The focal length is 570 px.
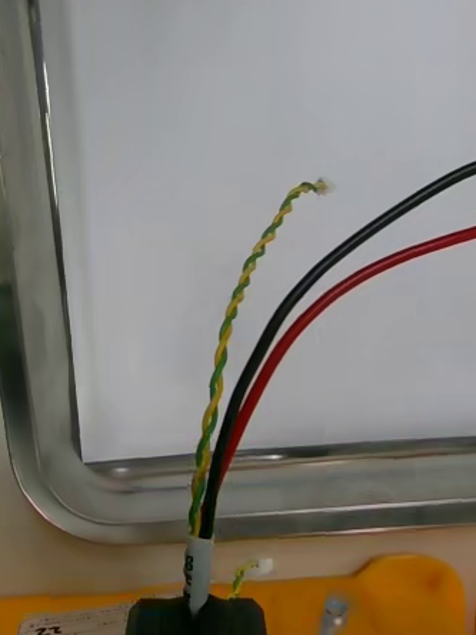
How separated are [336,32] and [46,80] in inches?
4.35

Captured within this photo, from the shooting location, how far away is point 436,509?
21.4 centimetres

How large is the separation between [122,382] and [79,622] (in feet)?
0.33

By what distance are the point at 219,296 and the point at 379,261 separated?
0.07 m

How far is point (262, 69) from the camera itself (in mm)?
217

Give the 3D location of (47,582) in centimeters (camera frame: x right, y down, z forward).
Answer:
(-8.7, 12.1, 24.7)

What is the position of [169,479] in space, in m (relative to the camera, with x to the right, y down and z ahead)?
(-0.029, 0.068, 0.231)

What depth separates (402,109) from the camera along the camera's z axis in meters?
0.22

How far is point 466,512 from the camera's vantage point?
0.705ft

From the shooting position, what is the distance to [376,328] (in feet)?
0.77

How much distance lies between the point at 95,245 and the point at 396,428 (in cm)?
14.6

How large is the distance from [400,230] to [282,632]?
163 millimetres

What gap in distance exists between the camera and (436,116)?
0.22 metres

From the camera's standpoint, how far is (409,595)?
23.3 cm

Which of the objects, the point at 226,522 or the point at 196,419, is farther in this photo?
the point at 196,419

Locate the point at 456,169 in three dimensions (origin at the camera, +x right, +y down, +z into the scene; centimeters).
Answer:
(8.4, -5.7, 22.5)

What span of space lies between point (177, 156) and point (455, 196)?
0.11m

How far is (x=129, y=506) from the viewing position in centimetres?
21.8

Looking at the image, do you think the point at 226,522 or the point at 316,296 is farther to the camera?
the point at 316,296

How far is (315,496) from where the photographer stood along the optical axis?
219 millimetres
